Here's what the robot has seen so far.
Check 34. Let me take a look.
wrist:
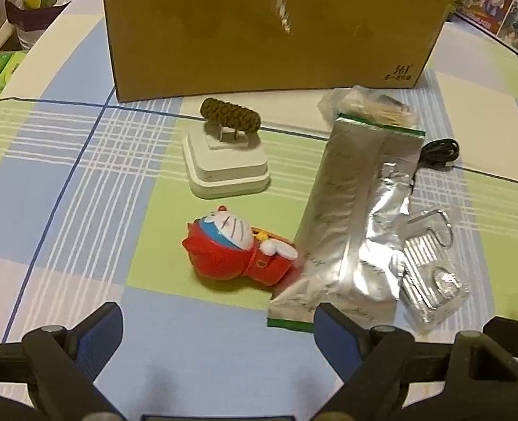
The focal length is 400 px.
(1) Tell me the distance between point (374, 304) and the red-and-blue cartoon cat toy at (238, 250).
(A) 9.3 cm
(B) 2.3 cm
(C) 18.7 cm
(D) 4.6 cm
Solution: (A) 9.3 cm
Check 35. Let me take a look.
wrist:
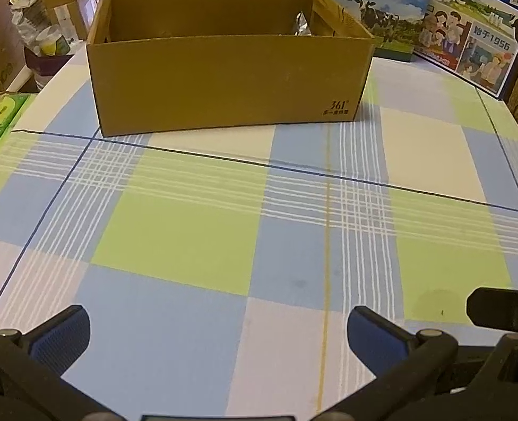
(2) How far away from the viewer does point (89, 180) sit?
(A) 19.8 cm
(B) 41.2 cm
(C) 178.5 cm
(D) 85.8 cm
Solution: (B) 41.2 cm
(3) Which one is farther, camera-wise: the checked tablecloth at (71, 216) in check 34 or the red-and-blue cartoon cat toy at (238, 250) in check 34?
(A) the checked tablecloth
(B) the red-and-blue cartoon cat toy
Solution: (A) the checked tablecloth
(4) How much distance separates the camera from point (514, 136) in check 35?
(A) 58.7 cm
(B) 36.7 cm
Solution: (A) 58.7 cm
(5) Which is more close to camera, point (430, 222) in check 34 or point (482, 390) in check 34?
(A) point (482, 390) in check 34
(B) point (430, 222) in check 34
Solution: (A) point (482, 390) in check 34
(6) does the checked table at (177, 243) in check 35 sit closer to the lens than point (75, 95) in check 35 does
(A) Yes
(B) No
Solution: (A) Yes
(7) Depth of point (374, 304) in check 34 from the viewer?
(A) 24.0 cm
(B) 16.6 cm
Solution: (A) 24.0 cm
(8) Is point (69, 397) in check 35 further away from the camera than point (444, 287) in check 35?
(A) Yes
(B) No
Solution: (B) No
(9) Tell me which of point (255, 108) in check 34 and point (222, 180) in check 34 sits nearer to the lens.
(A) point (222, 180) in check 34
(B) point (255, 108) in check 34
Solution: (A) point (222, 180) in check 34
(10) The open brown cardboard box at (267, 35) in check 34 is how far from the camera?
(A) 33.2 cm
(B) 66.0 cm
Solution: (A) 33.2 cm
